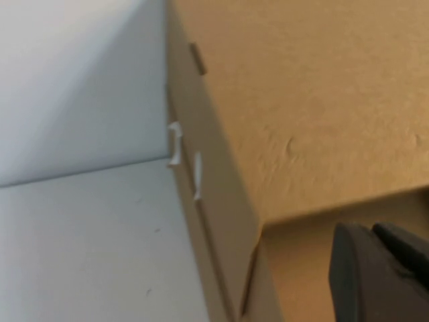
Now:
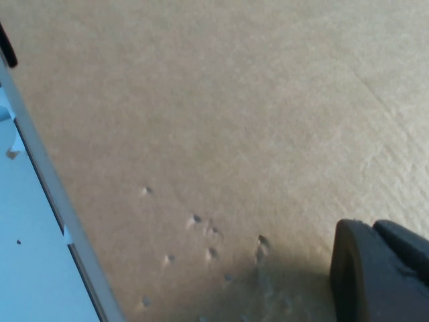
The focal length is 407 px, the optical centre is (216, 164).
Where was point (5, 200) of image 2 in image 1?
[154, 202]
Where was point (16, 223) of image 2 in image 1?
[158, 217]
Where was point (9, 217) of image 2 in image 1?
[154, 212]
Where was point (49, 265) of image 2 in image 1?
[175, 247]
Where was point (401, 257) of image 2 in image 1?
on the gripper
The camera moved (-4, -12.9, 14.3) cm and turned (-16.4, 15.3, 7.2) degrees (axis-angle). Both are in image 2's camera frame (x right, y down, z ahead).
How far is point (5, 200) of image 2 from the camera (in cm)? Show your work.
In image 1: (154, 202)
Lens distortion: small
With the camera's turn undone = (154, 202) rotated by (16.4, -15.3, -7.2) degrees = (31, 98)
Disparity in y = 98 − 200 = -102 px
Pixels from centre = 98 − 164 = -66 px
Depth = (focal length × move down − pixels from centre × move ahead) ÷ disparity = (407 × (-12.9) − (-66) × 14.3) ÷ (-102) = (-5250.3 − (-943.8)) ÷ (-102) = -4306.5 ÷ (-102) = 42.2 cm
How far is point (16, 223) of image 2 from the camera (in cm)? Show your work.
In image 1: (158, 217)
Lens distortion: small
With the camera's turn undone = (158, 217) rotated by (16.4, -15.3, -7.2) degrees = (39, 114)
Disparity in y = 114 − 223 = -109 px
Pixels from centre = 114 − 164 = -50 px
Depth = (focal length × move down − pixels from centre × move ahead) ÷ disparity = (407 × (-12.9) − (-50) × 14.3) ÷ (-109) = (-5250.3 − (-715)) ÷ (-109) = -4535.3 ÷ (-109) = 41.6 cm
